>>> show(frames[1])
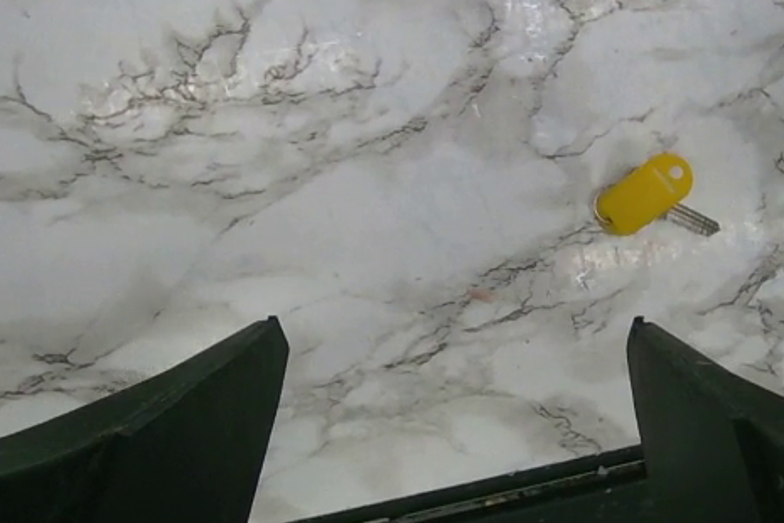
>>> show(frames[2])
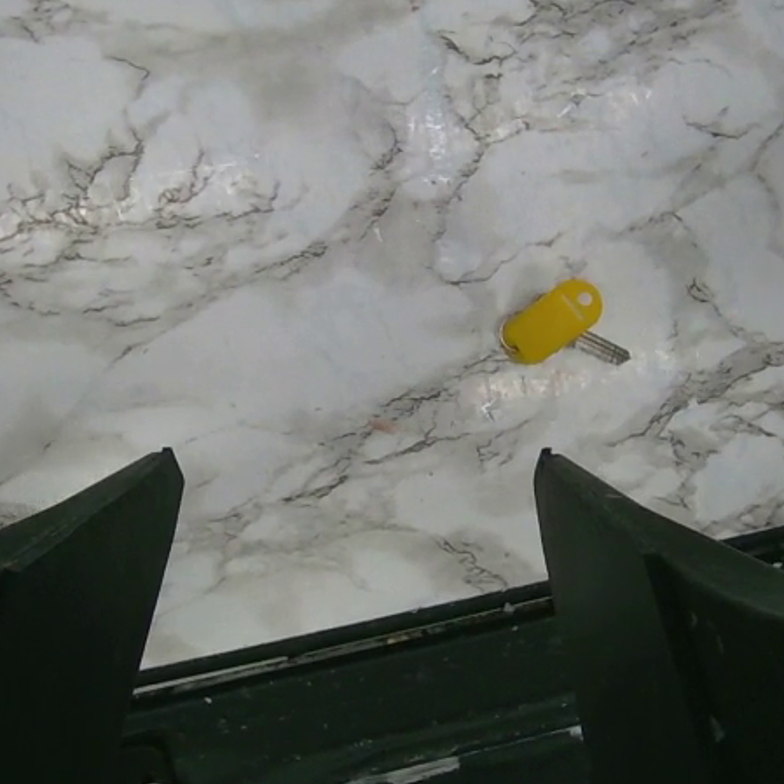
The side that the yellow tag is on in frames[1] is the right.
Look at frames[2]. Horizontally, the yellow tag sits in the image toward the right.
